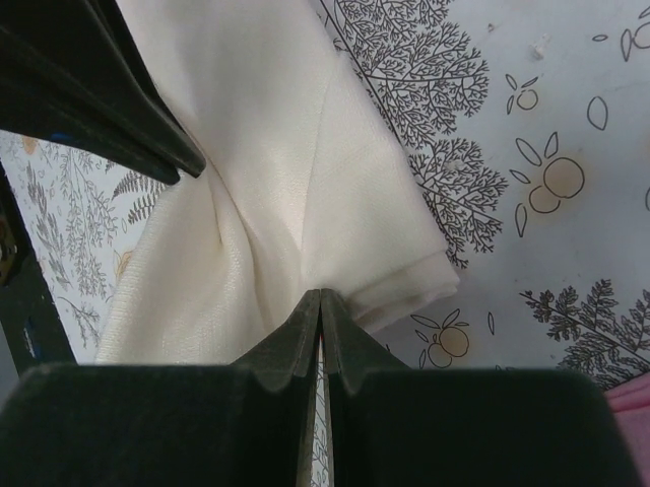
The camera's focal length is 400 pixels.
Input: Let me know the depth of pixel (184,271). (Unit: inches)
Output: about 5.4 in
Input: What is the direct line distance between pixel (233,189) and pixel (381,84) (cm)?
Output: about 7.0 cm
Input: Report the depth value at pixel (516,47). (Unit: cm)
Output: about 11.3 cm
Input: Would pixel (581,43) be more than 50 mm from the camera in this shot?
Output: yes
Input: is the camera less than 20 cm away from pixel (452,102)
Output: yes
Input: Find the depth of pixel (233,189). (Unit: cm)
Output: about 16.3 cm
